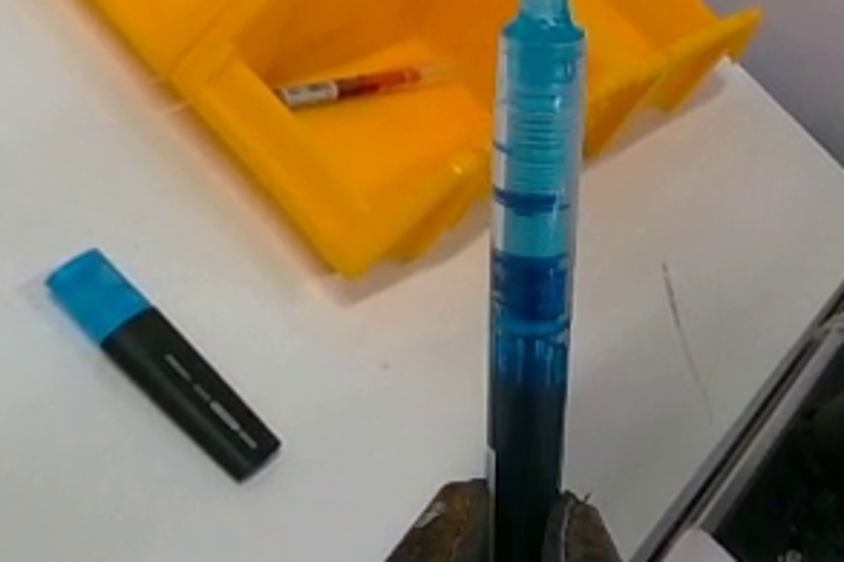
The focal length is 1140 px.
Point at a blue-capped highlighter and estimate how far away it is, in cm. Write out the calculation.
Position in the image: (93, 295)
Edges: (66, 267), (264, 464)
Apparent size = √((264 - 66)² + (464 - 267)²) = 279 px
True size ≈ 10.4 cm
Depth = focal length × true size / apparent size = 1140 × 10.4 / 279 = 42.5 cm
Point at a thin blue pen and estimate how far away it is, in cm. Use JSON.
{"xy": [542, 44], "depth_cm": 11.6}
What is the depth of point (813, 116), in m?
0.810
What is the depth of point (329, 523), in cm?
43.9
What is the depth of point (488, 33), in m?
0.583
